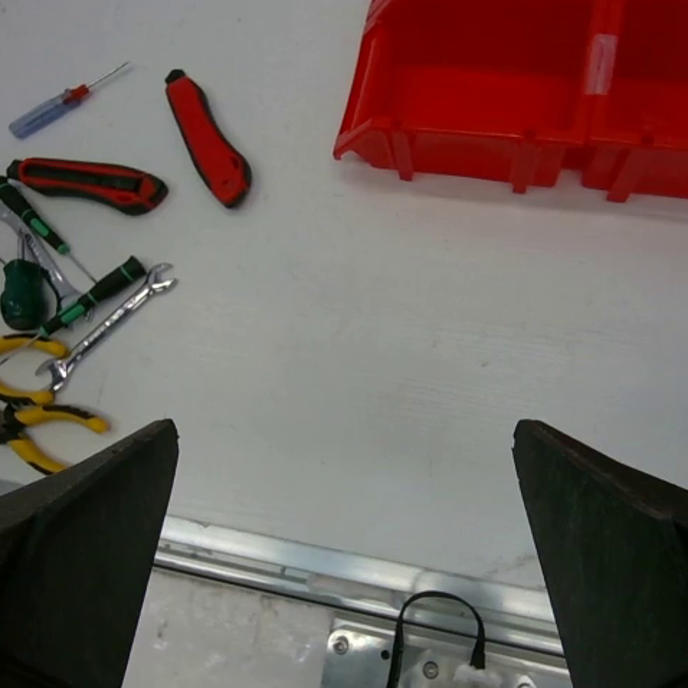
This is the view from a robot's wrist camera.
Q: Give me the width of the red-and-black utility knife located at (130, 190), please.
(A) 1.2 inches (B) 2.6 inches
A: (A) 1.2 inches
